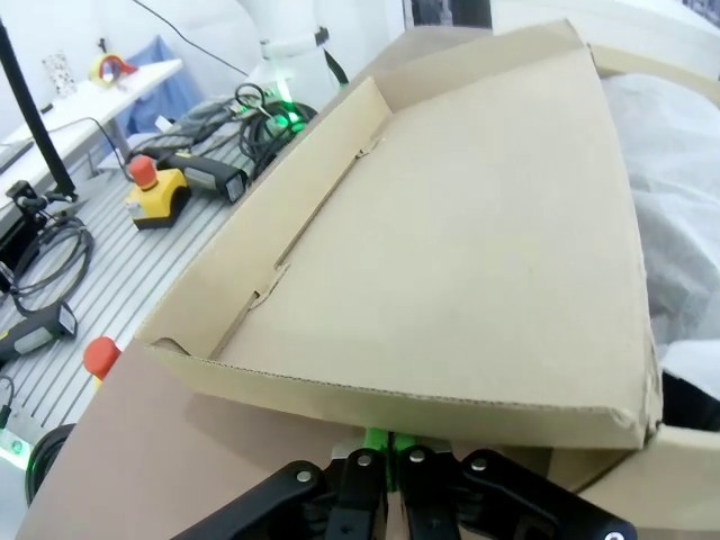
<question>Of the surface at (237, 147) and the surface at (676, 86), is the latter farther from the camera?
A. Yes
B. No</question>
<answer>B</answer>
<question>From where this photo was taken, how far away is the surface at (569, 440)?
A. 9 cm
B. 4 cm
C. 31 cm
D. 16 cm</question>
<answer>A</answer>
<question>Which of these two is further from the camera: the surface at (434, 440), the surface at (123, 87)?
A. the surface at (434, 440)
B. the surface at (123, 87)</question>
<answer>B</answer>
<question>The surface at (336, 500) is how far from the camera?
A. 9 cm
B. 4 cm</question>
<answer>A</answer>
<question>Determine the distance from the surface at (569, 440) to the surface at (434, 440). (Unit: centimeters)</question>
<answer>4 cm</answer>
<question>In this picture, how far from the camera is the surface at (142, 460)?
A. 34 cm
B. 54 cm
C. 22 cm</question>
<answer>C</answer>
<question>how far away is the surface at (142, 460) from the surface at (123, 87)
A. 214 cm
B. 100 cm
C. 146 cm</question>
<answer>B</answer>
